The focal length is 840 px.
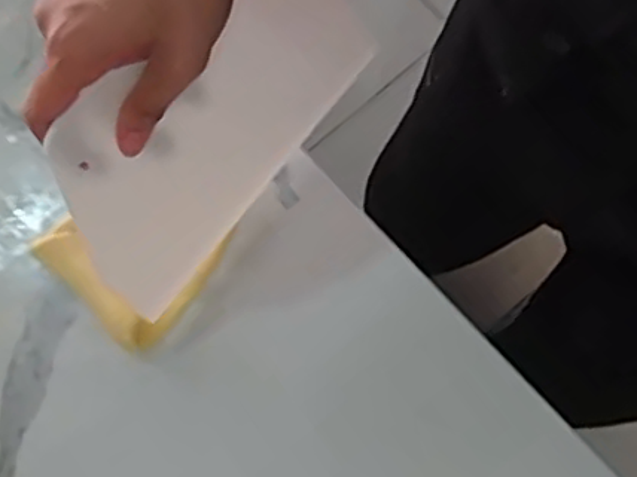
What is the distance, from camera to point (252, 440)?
1.529 feet

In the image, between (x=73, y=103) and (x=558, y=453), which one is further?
(x=558, y=453)

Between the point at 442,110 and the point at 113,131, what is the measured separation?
0.329 m

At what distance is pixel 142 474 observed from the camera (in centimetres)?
44.6

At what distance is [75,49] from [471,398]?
289mm

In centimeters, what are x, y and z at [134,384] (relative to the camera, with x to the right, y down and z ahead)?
(-10.0, 7.9, 45.5)

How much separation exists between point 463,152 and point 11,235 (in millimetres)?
321

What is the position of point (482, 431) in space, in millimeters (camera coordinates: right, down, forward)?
(89, 105, 470)

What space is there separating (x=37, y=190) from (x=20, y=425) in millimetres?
137

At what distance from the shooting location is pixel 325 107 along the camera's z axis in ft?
1.499

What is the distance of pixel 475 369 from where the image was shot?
0.481m

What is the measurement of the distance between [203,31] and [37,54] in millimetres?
214

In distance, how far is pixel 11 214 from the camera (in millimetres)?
487

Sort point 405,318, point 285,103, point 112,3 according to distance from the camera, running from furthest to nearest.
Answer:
point 405,318, point 285,103, point 112,3

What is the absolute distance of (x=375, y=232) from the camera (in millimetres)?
464

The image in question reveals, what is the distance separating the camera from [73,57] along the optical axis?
0.316m

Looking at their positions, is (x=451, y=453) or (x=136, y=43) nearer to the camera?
(x=136, y=43)

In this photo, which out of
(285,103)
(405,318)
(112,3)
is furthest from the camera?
(405,318)

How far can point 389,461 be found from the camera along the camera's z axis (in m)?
0.469

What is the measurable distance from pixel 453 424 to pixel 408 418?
0.080 feet

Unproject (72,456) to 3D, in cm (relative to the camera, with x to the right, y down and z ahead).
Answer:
(-12.9, 11.4, 43.9)

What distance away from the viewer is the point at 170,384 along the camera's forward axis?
46.0cm

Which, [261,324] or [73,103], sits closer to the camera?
[73,103]
